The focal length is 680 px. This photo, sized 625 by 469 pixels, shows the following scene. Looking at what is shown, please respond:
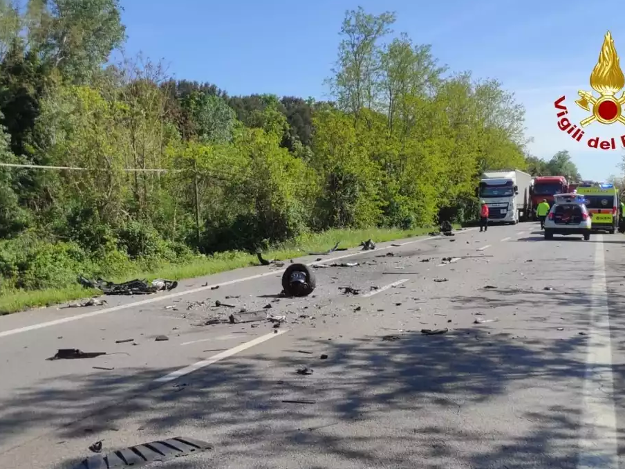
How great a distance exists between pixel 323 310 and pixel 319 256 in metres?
10.4

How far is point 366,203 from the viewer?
109 feet

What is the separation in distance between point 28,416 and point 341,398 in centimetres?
258

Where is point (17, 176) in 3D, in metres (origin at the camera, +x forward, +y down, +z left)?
(37.82, -3.28, 16.54)

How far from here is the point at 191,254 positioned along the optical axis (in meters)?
23.0

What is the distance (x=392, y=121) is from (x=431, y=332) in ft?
115

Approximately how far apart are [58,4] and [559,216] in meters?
33.0

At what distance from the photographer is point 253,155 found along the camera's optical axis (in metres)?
24.9

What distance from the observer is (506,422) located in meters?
5.30

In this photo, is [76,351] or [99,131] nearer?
[76,351]

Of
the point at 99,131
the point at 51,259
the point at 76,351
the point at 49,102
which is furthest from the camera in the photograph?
the point at 49,102

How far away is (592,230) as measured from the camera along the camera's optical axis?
34275 millimetres

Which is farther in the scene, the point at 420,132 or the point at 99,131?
the point at 420,132

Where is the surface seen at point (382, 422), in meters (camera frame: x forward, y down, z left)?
(5.24, 1.45, -0.54)

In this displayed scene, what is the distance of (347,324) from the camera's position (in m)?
9.61

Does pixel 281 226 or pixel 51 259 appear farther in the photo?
pixel 281 226

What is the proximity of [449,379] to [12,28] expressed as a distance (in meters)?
40.7

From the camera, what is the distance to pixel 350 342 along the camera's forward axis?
27.4 feet

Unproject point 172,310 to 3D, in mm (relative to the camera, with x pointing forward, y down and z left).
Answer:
(10870, 1226, 2246)

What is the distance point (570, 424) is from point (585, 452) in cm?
60

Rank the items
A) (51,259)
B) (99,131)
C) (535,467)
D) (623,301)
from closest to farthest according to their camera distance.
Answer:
(535,467) < (623,301) < (51,259) < (99,131)

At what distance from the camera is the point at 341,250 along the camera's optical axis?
23.9 metres

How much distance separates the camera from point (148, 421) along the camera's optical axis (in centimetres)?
525
